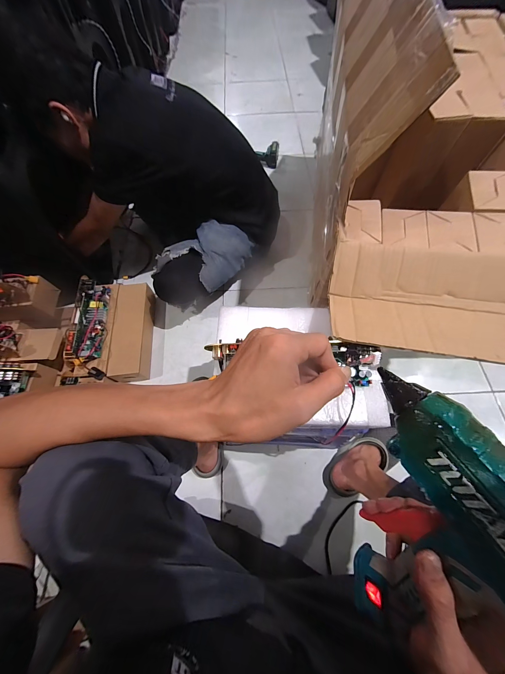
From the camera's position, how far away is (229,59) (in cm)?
156.9

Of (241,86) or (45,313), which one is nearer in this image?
(45,313)

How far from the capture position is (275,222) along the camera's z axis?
0.823 meters

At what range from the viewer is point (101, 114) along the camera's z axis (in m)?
0.522

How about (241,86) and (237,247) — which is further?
(241,86)

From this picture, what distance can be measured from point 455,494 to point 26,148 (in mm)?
1057

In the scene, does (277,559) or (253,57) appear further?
(253,57)

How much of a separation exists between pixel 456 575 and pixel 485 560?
35 mm

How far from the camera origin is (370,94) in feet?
1.052

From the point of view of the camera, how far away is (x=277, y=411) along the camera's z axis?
0.165 m

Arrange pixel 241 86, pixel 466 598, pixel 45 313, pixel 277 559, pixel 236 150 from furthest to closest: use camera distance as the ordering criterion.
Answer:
1. pixel 241 86
2. pixel 45 313
3. pixel 236 150
4. pixel 277 559
5. pixel 466 598

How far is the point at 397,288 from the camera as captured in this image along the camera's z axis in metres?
0.406

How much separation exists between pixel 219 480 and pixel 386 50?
2.781 feet

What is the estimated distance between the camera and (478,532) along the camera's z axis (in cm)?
14.3

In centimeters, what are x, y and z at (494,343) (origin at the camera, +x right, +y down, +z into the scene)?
(35.4, 0.9, 34.9)

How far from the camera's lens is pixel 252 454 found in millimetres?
644

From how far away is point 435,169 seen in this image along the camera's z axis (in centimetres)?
55.3

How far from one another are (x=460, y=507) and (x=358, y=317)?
0.892ft

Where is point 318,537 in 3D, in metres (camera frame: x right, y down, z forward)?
(0.154, 0.469, 0.559)

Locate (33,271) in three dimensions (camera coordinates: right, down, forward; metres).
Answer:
(-0.632, -0.189, 0.689)

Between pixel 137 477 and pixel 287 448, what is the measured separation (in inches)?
19.88

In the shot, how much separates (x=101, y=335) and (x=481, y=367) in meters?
1.149

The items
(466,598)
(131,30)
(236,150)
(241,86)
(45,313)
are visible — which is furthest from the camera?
(241,86)
